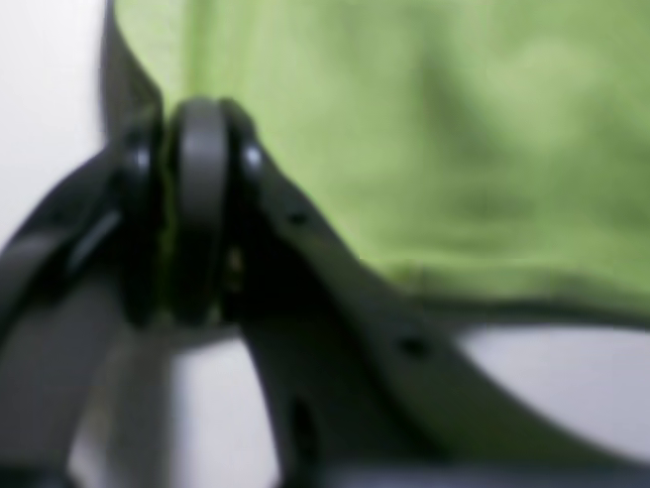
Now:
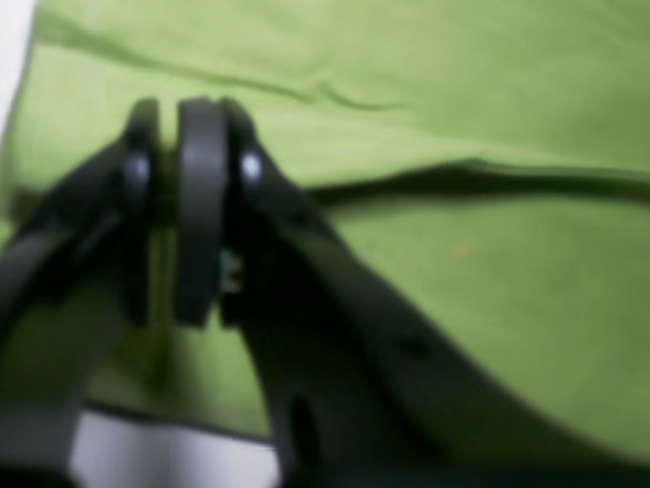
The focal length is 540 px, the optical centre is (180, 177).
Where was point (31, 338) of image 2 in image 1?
on the gripper
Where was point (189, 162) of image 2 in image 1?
moved
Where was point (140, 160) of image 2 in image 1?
on the gripper
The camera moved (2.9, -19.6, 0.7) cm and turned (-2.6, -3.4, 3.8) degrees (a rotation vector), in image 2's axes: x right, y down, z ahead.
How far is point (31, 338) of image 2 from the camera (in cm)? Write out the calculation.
In image 1: it moves with the camera, so can't triangulate
Depth by eye ≈ 6.9 cm
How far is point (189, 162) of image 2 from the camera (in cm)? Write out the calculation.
In image 1: it moved, so can't triangulate
Depth by eye ≈ 9.5 cm
